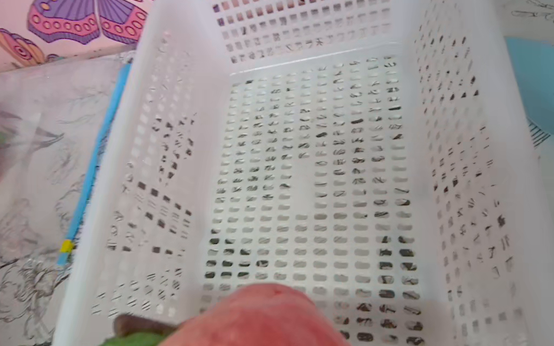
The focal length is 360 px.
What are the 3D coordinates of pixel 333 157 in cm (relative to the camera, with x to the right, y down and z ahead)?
(4.9, -1.2, 33.8)

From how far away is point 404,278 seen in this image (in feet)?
0.909

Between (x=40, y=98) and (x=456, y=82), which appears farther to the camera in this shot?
(x=40, y=98)

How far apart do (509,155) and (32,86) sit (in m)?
0.620

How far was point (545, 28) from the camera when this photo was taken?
34.6 centimetres

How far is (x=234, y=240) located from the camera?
326mm

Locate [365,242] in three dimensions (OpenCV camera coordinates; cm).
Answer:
(6.8, 5.1, 29.5)

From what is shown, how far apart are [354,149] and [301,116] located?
6.4 cm

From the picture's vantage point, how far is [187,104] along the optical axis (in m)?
0.351

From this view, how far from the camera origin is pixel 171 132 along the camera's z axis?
1.072 ft

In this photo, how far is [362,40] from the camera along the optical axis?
1.242ft

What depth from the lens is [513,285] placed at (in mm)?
181

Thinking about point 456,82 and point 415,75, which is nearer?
point 456,82

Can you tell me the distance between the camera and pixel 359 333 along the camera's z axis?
267 mm

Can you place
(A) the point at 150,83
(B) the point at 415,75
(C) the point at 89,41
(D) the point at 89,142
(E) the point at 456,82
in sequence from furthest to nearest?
1. (C) the point at 89,41
2. (D) the point at 89,142
3. (B) the point at 415,75
4. (A) the point at 150,83
5. (E) the point at 456,82

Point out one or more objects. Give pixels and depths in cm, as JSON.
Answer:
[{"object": "white basket", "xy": [289, 6], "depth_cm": 36.0}]

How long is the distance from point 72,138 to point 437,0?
0.430 meters

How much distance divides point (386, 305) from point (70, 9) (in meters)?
0.540
